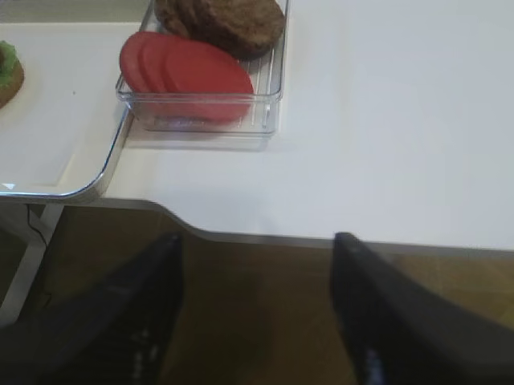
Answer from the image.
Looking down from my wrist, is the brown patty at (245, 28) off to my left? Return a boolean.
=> true
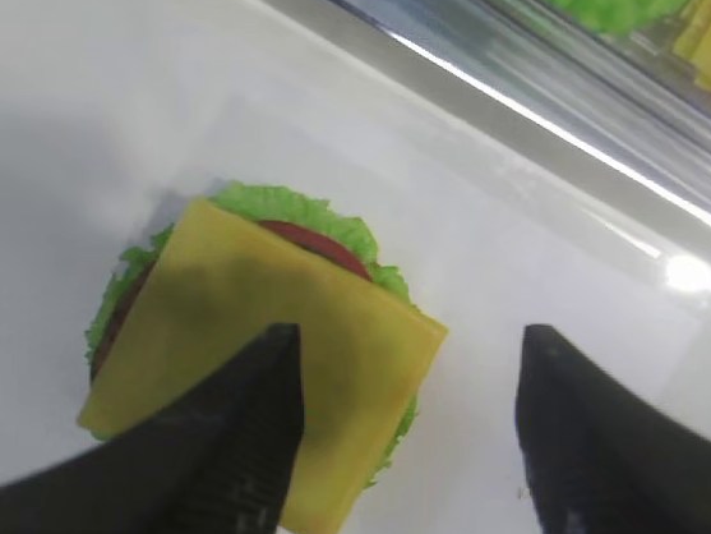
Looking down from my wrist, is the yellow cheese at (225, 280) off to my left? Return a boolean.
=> true
